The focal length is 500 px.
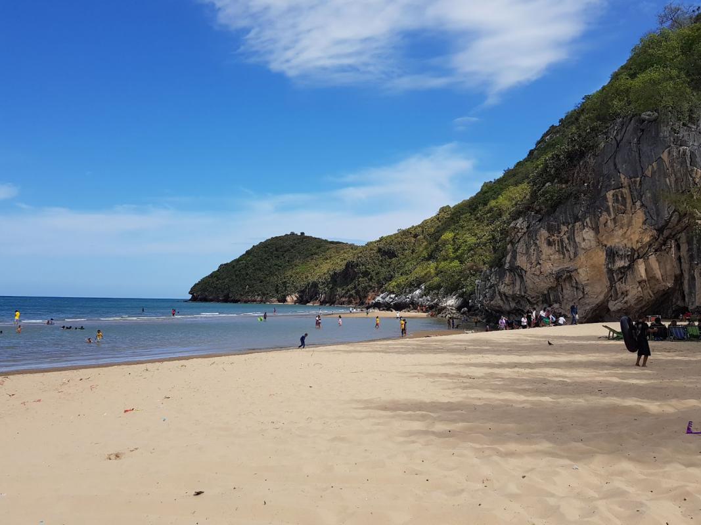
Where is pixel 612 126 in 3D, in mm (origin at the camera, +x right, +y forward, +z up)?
(17186, 33227, 8906)

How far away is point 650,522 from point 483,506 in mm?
1212

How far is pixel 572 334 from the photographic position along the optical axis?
77.7 ft

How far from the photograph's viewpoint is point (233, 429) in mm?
7427

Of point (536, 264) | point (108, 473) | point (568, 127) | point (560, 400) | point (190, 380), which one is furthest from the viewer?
point (568, 127)

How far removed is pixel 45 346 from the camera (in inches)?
1098

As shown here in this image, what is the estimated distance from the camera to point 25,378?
48.3ft

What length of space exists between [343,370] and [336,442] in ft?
23.6

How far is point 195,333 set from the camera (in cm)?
3900

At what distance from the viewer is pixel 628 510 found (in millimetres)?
4010

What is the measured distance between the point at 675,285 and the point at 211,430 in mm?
31094

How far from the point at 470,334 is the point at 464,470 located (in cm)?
2351

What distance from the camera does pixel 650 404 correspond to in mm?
7534

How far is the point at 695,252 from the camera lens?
28134mm

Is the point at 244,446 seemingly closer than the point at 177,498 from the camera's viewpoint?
No

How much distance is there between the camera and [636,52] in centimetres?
4262

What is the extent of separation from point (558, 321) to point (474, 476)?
2948 centimetres

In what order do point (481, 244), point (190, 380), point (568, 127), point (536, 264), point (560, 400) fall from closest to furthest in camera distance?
point (560, 400), point (190, 380), point (536, 264), point (481, 244), point (568, 127)

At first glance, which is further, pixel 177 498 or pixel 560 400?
pixel 560 400

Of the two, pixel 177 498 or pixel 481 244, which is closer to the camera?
pixel 177 498

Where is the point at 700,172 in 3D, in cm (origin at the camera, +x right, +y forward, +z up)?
(1923, 2805, 497)

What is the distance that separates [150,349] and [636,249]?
29.1 metres

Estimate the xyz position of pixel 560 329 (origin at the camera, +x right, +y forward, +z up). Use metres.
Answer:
(11.23, 26.97, -3.58)
